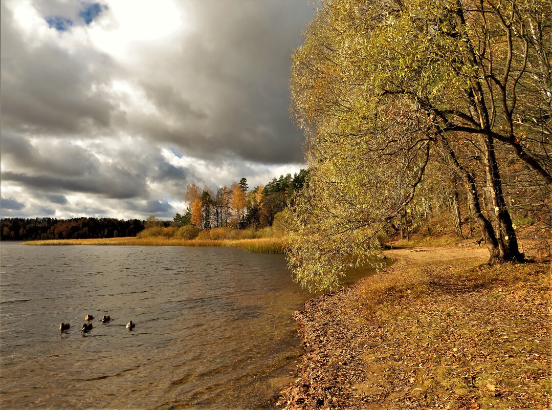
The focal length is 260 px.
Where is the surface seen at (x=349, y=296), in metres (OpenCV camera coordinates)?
(4.10, 5.06, 14.69)

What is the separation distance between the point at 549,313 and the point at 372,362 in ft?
17.5

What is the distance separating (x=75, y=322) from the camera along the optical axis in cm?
1262

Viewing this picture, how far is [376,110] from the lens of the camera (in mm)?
7254

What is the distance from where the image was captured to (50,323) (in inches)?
489

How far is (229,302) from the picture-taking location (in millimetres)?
15148

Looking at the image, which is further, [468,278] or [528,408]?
[468,278]

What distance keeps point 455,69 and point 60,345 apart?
15.6 metres

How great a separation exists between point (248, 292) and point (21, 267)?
106 feet

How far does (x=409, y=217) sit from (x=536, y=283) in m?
5.83

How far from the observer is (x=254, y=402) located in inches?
235

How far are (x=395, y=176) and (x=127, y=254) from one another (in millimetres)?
55553

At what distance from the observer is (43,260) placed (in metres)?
40.5

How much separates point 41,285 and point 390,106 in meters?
27.5

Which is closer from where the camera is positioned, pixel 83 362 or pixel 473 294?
pixel 83 362

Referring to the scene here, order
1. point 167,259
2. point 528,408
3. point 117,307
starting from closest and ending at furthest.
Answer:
point 528,408 → point 117,307 → point 167,259

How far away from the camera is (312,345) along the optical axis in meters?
8.77

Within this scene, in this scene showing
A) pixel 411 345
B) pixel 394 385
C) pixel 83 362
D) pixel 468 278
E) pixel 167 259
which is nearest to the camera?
pixel 394 385

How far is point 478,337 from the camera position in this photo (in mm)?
6609

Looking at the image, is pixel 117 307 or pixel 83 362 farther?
pixel 117 307

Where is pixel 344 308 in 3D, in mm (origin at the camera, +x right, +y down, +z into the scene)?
(3251, 4900, 12523)

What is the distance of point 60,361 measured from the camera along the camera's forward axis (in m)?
8.68

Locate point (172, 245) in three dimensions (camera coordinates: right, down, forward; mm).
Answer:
(-29346, 11420, 74625)
